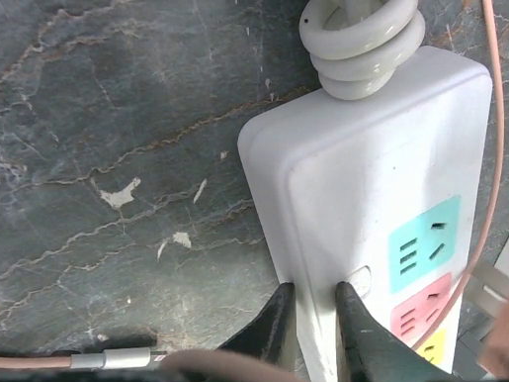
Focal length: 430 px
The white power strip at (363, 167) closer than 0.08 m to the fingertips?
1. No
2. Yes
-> 2
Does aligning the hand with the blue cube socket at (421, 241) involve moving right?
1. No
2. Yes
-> 2
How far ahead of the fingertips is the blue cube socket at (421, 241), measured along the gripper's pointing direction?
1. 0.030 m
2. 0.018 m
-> 2
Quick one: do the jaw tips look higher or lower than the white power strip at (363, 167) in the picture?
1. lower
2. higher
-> 1
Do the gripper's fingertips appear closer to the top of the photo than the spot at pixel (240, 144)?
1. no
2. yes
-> 1
